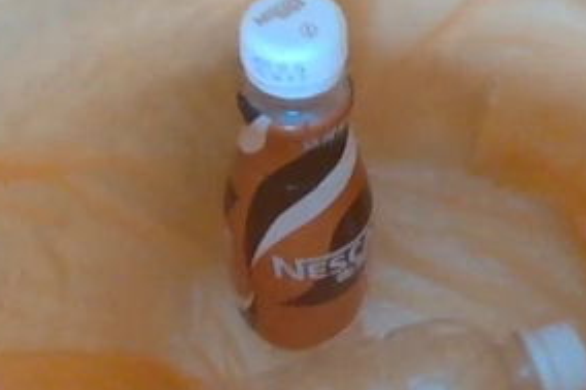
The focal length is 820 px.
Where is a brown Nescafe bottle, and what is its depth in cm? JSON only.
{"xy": [298, 203], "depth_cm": 26.6}
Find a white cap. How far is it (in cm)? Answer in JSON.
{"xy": [294, 27], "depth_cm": 22.9}
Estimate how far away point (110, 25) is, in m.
0.224
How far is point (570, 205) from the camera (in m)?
0.342
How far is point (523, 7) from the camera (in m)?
0.239
